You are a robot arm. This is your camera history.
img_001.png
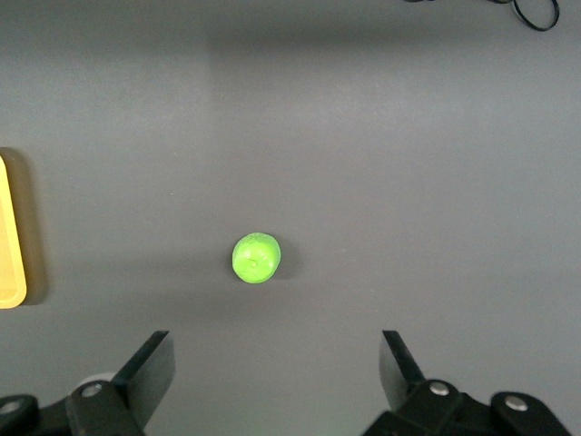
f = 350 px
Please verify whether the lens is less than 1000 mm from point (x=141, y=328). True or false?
True

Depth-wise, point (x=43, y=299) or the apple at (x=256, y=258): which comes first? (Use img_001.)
The apple at (x=256, y=258)

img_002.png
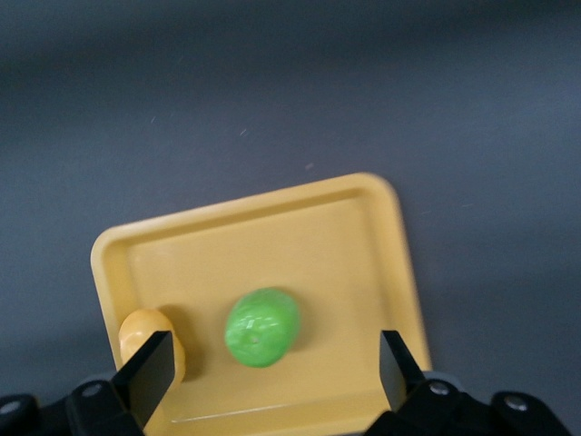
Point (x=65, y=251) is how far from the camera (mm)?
407 mm

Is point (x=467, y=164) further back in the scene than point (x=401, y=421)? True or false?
True

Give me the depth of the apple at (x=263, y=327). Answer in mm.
319 mm

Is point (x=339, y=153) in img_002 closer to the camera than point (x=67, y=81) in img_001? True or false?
True

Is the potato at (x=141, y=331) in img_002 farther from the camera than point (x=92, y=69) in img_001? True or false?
False

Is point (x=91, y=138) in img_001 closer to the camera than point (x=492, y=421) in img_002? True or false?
False

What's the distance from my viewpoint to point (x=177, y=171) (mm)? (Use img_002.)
390 mm

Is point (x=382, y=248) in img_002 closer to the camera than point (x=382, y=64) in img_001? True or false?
True

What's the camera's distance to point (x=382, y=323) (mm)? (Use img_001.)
602 mm

